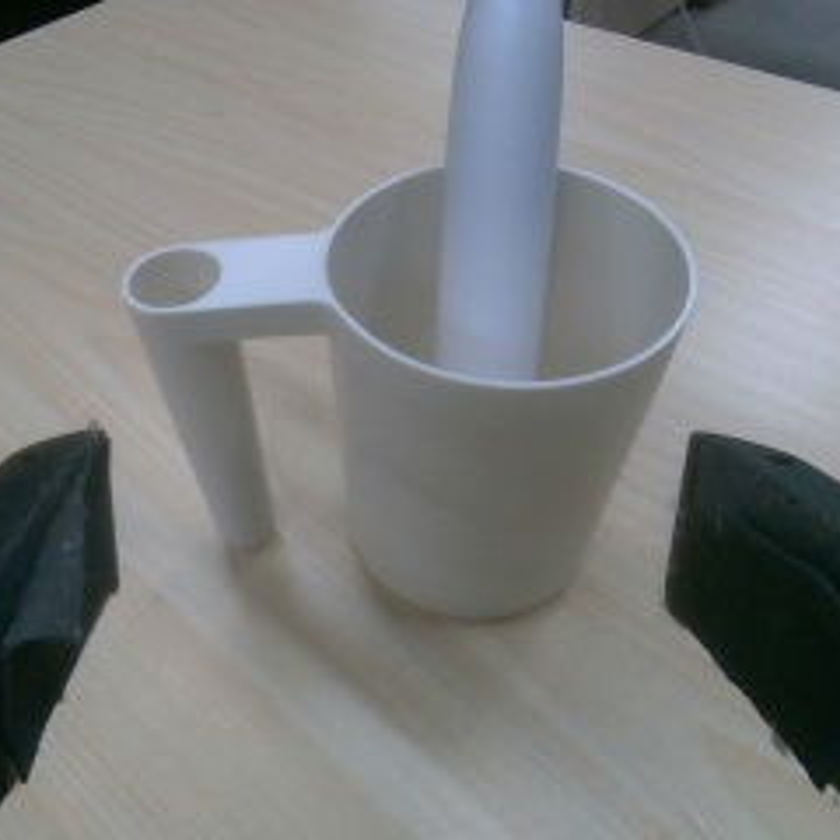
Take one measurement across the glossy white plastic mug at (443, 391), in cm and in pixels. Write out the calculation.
Actual span ≈ 11.2 cm
Edges: (381, 187), (510, 609)
Span in pixels = √((510 − 381)² + (609 − 187)²) = 441 px
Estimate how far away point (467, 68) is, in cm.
15.7
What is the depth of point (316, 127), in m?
0.39
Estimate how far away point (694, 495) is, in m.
0.09
